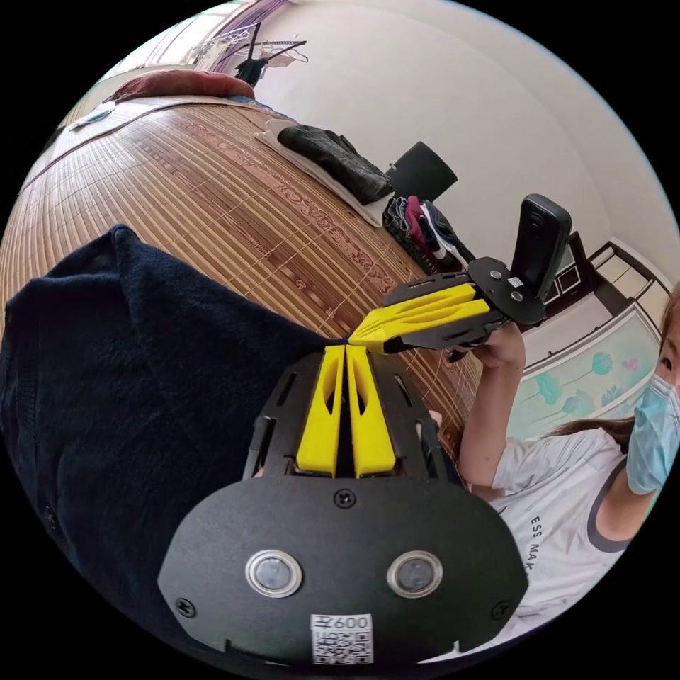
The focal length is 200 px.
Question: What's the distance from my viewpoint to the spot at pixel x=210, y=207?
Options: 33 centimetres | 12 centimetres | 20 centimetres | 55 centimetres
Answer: 20 centimetres

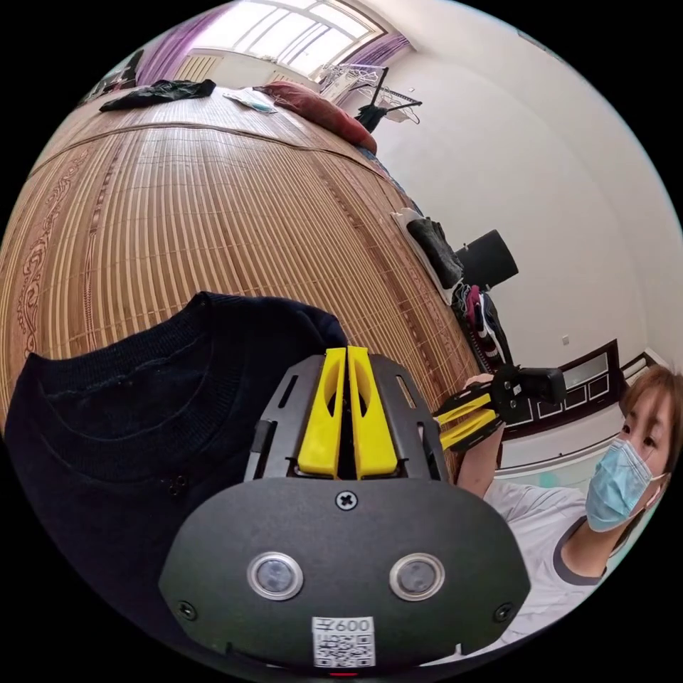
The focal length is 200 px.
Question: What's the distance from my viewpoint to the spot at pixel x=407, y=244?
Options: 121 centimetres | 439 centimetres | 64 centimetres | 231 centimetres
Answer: 64 centimetres

